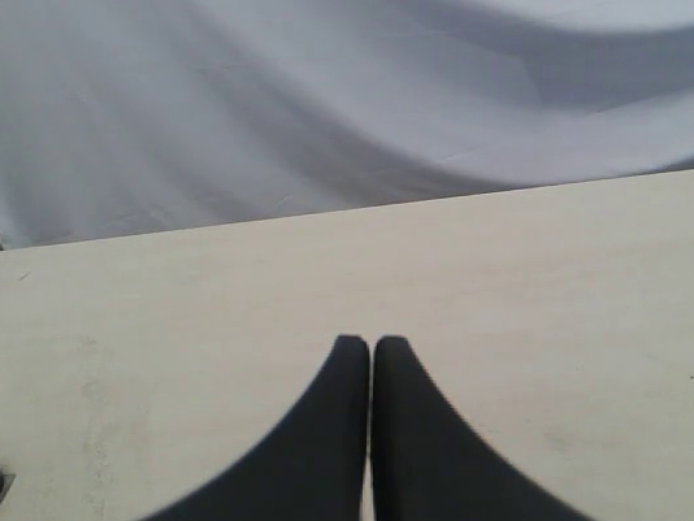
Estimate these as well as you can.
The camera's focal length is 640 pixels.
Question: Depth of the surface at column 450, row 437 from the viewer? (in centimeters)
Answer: 8.3 centimeters

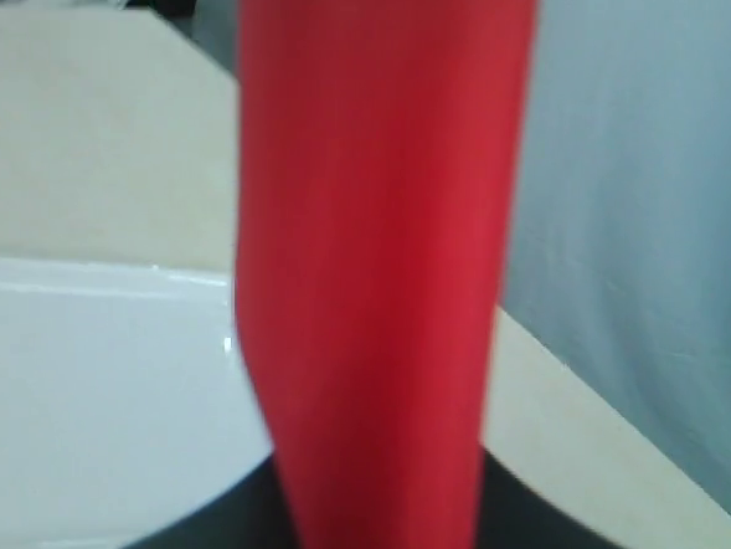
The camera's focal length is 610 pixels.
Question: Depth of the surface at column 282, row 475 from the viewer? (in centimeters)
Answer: 7.8 centimeters

